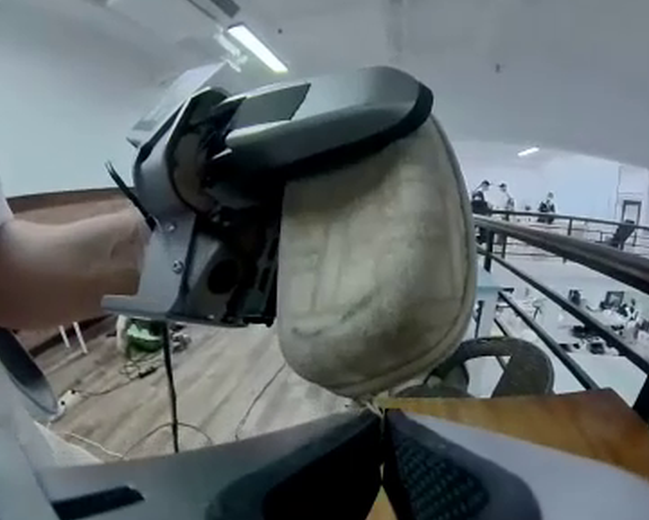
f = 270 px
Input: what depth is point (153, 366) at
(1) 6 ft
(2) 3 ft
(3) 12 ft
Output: 1
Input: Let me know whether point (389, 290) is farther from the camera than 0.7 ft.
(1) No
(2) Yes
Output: 1
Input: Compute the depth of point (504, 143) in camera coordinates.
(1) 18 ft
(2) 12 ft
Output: 2
